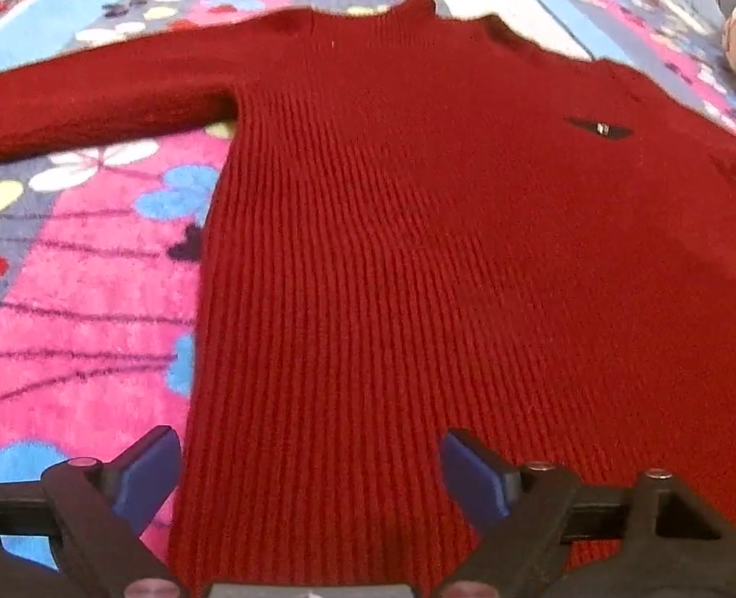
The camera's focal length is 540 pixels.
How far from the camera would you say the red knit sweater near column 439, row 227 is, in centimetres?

around 30.2 centimetres

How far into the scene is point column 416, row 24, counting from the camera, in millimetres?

around 508 millimetres

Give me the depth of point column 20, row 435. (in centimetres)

around 18.9 centimetres

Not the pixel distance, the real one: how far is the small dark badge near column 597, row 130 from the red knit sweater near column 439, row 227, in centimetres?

around 24.5 centimetres

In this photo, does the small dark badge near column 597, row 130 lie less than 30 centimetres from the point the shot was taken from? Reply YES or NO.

NO

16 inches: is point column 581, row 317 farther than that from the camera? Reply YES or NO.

NO

